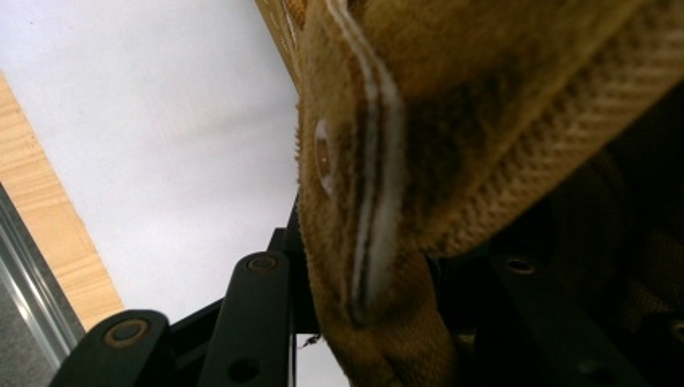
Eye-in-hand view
How do the spot at (270, 142) and the spot at (302, 365) compare, which is closer to the camera?
a: the spot at (270, 142) b: the spot at (302, 365)
a
Guess how far the spot at (16, 152) is from the lens.
a: 37 inches b: 8 inches c: 80 inches d: 17 inches
b
So how far is the spot at (241, 124) from the spot at (302, 365)?
a: 3 inches b: 12 inches c: 6 inches
c
